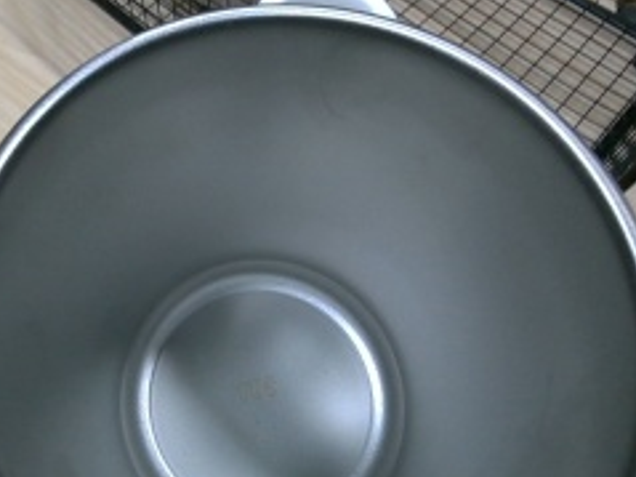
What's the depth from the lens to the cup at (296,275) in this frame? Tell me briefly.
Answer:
115 mm.
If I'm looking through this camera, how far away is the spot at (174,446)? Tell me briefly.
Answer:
The spot at (174,446) sits about 102 mm away.
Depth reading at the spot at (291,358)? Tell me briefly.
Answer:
The depth is 112 mm.
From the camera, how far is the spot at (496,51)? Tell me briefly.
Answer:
About 351 mm.
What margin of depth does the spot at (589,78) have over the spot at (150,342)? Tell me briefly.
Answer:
By about 244 mm.
